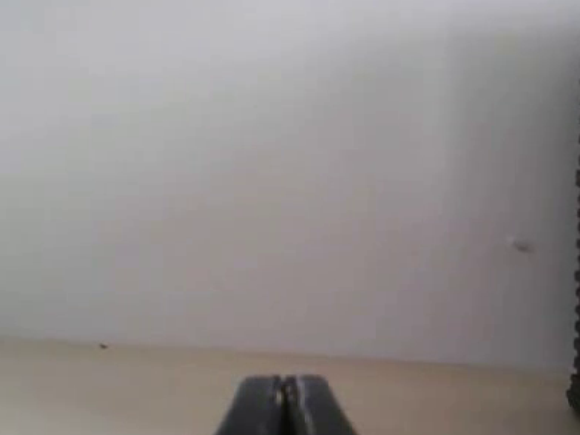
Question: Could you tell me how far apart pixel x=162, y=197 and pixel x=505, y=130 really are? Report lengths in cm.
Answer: 30.2cm

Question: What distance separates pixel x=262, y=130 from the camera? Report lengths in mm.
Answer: 629mm

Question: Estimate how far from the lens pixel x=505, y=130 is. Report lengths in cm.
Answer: 60.3cm

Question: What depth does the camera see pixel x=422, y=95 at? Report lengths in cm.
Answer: 60.3cm

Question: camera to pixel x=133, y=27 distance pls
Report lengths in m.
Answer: 0.617m

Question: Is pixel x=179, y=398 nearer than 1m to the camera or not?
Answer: Yes

